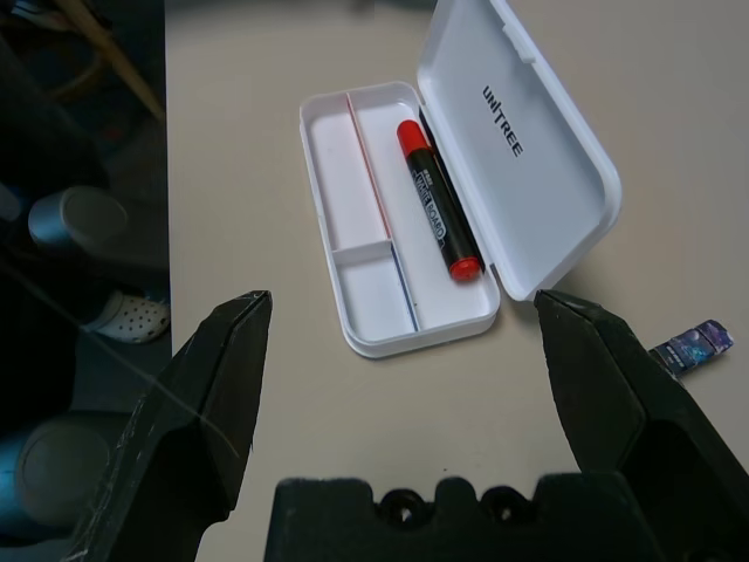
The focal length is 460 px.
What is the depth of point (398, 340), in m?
0.23
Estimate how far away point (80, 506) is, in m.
0.33
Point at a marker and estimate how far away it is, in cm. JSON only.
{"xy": [457, 242], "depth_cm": 25.6}
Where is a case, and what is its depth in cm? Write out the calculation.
Location: (529, 169)
Edges: (325, 256), (568, 95)
Size in pixels = √((568 − 325)² + (256 − 95)²) = 291 px
Physical size ≈ 14.4 cm
Distance = focal length × physical size ÷ size in pixels = 460 × 14.4 ÷ 291 = 22.8 cm
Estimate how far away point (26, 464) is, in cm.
31.8
